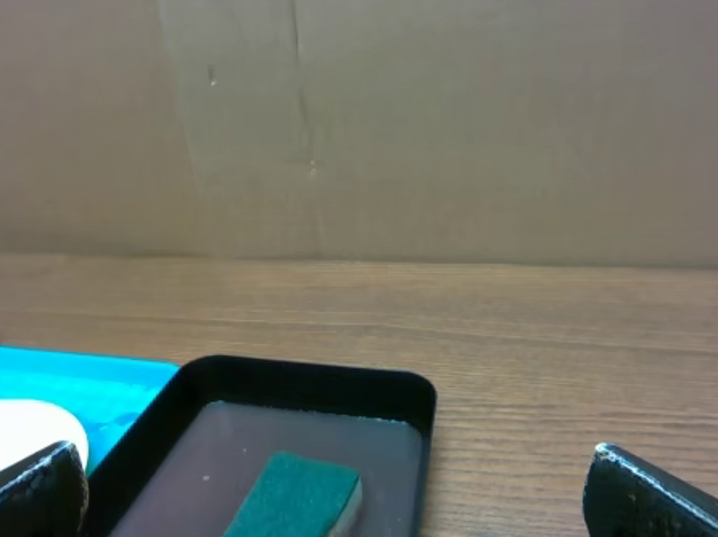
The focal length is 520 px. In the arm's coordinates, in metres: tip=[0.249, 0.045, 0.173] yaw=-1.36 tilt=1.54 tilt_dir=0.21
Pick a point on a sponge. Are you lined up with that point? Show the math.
Sponge: pixel (288, 531)
Where the gripper would land, going straight down: below the image
Gap right in the image ~ -0.033 m
Gap up in the image ~ 0.112 m
Image right, in the arm's axes = (cos(yaw), sin(yaw)) = (cos(-1.36), sin(-1.36)) = (0.209, -0.978)
Image up, in the arm's axes = (-sin(yaw), cos(yaw)) = (0.978, 0.209)
Move = gap right * image right + gap up * image up = -0.033 * (0.209, -0.978) + 0.112 * (0.978, 0.209) = (0.103, 0.056) m
New position = tip + move = (0.249, 0.045) + (0.103, 0.056) = (0.352, 0.101) m
Distance to move = sqrt(0.103**2 + 0.056**2) = 0.117 m
Lined up (within 0.02 m)? 0.117 >= 0.02, so no
